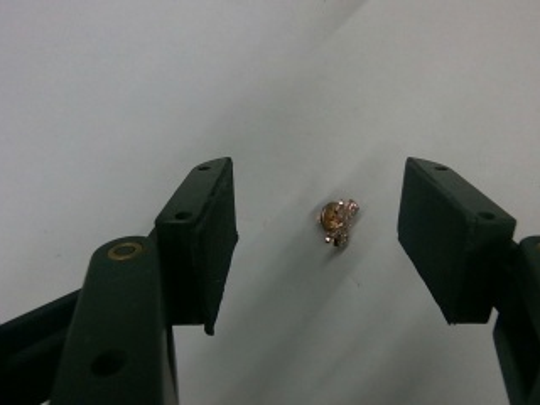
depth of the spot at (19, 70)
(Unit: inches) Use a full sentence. The distance between the lens and the spot at (19, 70) is 6.1 in.
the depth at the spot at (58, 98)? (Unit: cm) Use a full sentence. The estimated depth of the spot at (58, 98) from the camera is 15.1 cm.
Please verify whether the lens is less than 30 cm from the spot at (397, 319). Yes
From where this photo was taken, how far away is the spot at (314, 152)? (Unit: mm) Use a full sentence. The distance between the lens and the spot at (314, 152) is 135 mm.
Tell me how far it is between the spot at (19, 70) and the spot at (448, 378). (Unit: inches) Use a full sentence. In the real scene, the spot at (19, 70) and the spot at (448, 378) are separated by 7.9 in, point to point.
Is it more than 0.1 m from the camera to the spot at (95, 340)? No
